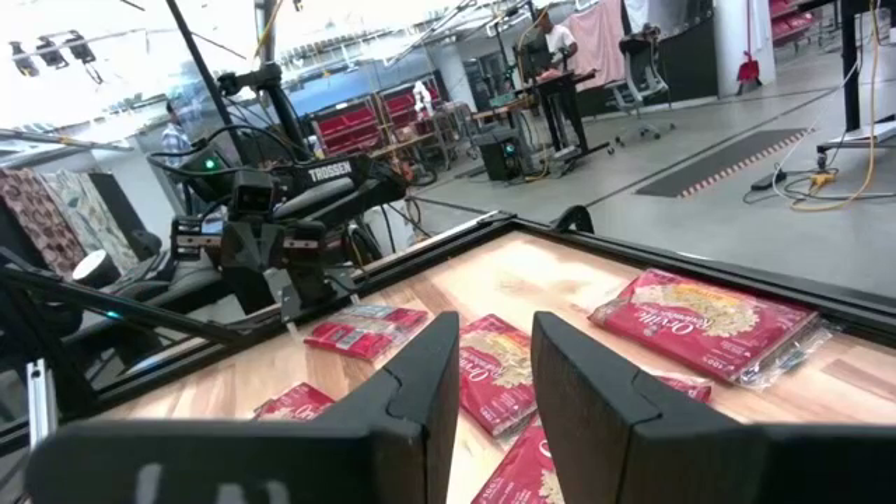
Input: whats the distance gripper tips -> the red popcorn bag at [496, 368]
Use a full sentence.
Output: The distance from the fingertips to the red popcorn bag at [496, 368] is 0.304 m.
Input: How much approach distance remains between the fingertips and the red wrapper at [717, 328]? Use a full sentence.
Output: The fingertips would draw level with the red wrapper at [717, 328] after a forward move of 0.225 m.
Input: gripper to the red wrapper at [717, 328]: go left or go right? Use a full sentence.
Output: To bring the tool in line with the red wrapper at [717, 328], nudge it right.
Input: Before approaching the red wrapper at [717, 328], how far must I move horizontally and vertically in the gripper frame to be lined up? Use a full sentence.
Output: To line the gripper up with the red wrapper at [717, 328] in its own frame, it should move 0.205 m right and 0.129 m down.
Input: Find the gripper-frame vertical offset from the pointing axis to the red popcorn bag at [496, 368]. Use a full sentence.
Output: The up/down move of the end effector in its own frame that lines it up with the red popcorn bag at [496, 368] is 0.180 m down.
